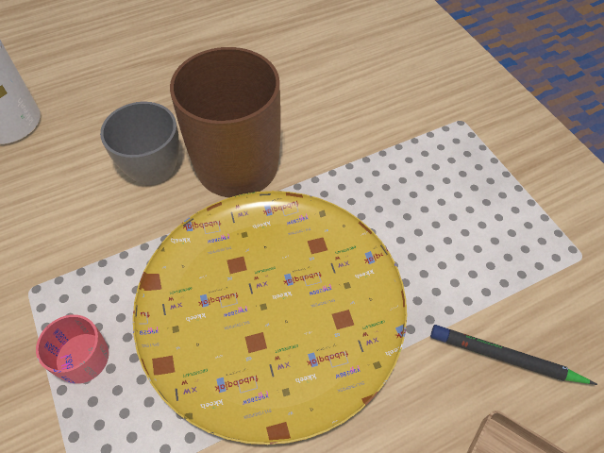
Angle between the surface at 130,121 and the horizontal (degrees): 83
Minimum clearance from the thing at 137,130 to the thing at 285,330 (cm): 6
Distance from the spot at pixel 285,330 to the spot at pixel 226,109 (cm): 26
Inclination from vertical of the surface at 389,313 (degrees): 72
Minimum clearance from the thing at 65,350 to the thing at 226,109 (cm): 18
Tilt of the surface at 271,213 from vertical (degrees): 76
